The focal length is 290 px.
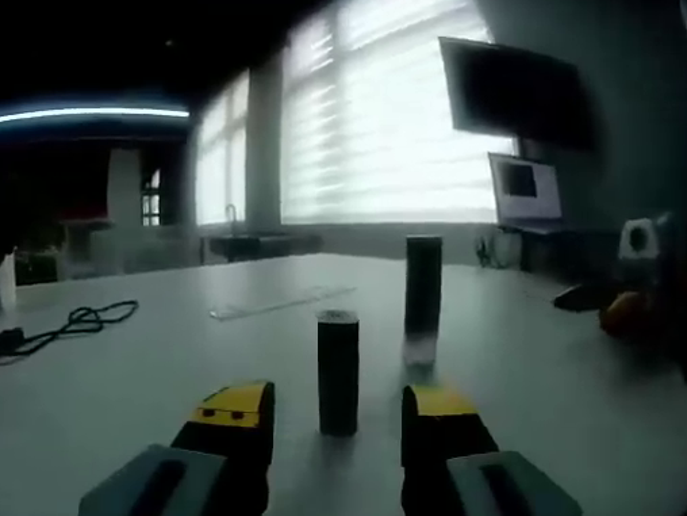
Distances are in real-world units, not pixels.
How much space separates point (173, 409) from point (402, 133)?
1.574 meters

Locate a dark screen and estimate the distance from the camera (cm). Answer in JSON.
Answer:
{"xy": [517, 91], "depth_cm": 71.1}

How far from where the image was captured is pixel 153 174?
4392 mm

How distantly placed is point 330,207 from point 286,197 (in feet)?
1.718

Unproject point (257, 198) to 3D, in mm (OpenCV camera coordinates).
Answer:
(-779, -547, 2499)

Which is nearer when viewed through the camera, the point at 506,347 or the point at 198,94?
the point at 506,347

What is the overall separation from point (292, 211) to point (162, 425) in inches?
82.00

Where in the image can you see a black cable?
[18,340]

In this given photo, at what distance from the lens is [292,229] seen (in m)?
2.147

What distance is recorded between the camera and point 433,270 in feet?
0.773

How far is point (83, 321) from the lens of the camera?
0.959 ft

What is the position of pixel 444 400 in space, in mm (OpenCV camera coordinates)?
(37, 50, 89)

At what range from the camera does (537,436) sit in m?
0.127

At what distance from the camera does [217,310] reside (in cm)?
42.7

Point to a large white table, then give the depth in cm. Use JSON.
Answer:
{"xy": [533, 383], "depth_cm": 19.1}

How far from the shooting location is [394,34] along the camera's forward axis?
1.375 m

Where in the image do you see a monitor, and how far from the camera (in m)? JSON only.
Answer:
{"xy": [526, 194], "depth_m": 0.834}

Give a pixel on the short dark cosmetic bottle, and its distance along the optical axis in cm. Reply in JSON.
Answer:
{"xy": [338, 371], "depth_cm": 15.4}

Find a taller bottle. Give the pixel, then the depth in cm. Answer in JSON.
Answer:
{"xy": [422, 301], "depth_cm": 23.8}

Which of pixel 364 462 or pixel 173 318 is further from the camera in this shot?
pixel 173 318

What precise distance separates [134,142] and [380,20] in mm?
4744

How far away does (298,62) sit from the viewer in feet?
6.615

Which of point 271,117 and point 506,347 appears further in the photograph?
point 271,117
